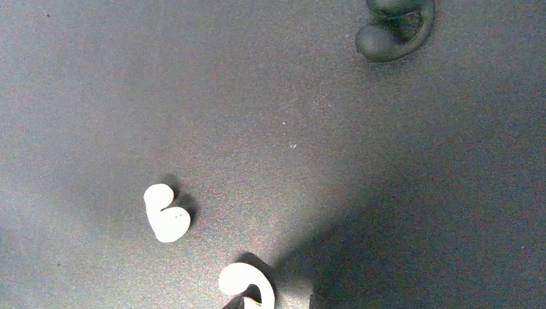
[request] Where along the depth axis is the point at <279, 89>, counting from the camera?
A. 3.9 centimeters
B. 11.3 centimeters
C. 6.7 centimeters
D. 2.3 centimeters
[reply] B. 11.3 centimeters
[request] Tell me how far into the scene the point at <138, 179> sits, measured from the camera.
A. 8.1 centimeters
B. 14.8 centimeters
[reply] B. 14.8 centimeters
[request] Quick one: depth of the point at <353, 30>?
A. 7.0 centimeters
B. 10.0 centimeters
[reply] B. 10.0 centimeters
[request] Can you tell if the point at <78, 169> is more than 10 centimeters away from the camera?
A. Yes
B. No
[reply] A. Yes
